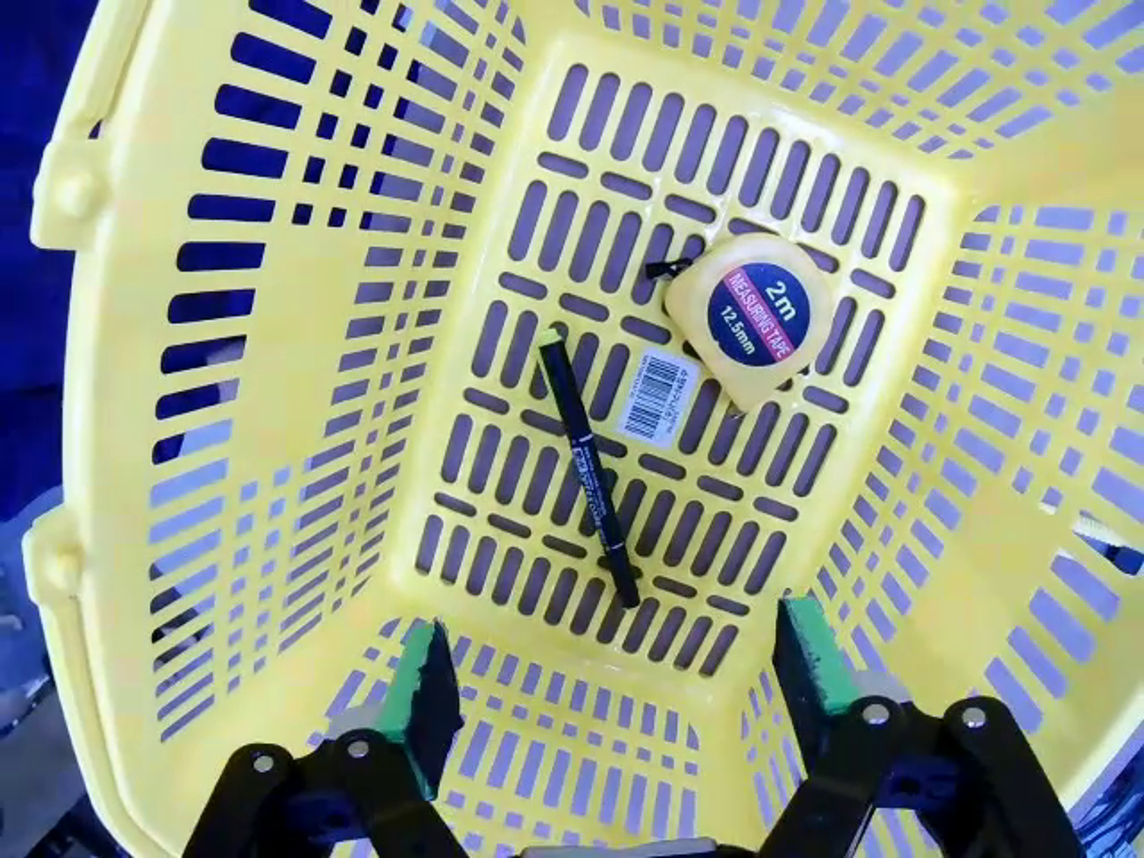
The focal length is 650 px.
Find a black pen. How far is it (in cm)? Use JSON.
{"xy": [555, 356], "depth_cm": 26.5}
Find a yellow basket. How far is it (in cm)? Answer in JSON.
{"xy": [328, 210], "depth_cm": 16.2}
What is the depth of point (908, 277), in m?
0.244
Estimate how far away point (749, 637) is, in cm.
29.9
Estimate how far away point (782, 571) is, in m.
0.287
